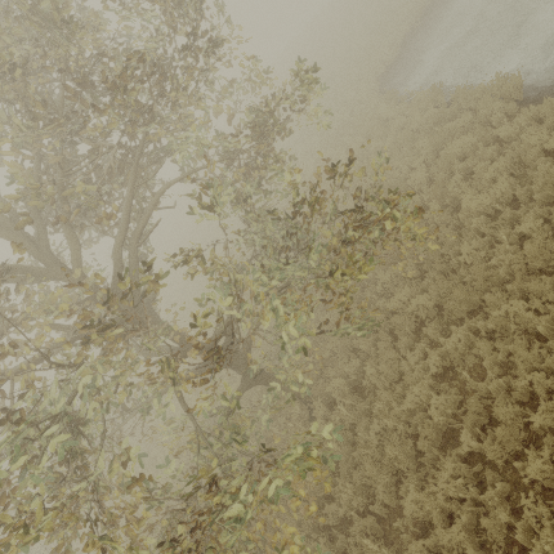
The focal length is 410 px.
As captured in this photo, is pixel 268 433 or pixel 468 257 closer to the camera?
pixel 468 257

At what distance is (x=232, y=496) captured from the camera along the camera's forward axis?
17.2ft

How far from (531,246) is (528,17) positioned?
9598mm

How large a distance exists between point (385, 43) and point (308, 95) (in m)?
13.3

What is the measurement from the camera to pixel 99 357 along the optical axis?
583cm

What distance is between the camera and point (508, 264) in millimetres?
7755

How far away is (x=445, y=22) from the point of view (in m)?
16.0

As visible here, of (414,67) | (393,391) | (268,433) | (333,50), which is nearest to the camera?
(393,391)

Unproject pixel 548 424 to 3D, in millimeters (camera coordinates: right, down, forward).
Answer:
(3928, 2087, 6054)

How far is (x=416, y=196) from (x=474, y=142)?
198 centimetres

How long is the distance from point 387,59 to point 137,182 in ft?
49.2

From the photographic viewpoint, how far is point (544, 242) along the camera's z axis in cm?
750

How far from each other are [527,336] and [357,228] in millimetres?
3574

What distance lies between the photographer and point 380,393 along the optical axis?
27.4ft

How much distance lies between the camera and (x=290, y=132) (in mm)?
10128

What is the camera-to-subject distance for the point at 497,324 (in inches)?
286

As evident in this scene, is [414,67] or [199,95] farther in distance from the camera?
[414,67]

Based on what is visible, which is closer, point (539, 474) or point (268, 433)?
point (539, 474)

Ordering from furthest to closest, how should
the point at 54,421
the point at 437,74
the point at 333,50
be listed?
1. the point at 333,50
2. the point at 437,74
3. the point at 54,421

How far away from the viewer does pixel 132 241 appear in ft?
27.9

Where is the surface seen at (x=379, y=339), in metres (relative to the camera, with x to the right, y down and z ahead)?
(2.45, 1.41, 9.86)

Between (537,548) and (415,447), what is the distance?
8.27 feet
